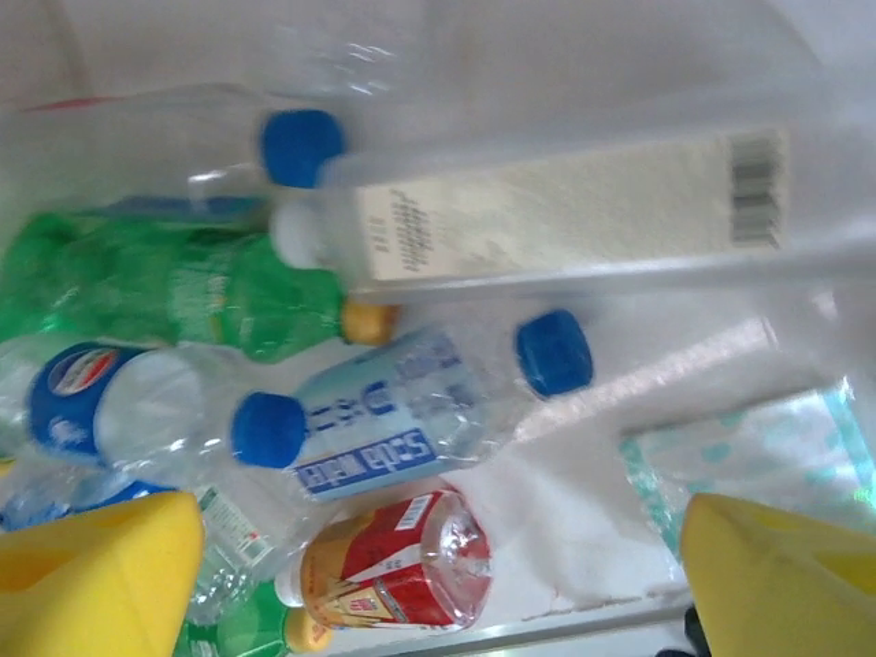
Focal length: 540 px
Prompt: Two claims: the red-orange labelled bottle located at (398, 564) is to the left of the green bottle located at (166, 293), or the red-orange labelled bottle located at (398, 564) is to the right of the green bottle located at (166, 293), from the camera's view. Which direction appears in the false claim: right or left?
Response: left

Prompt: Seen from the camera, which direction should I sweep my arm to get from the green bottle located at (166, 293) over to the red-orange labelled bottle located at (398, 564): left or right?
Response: right

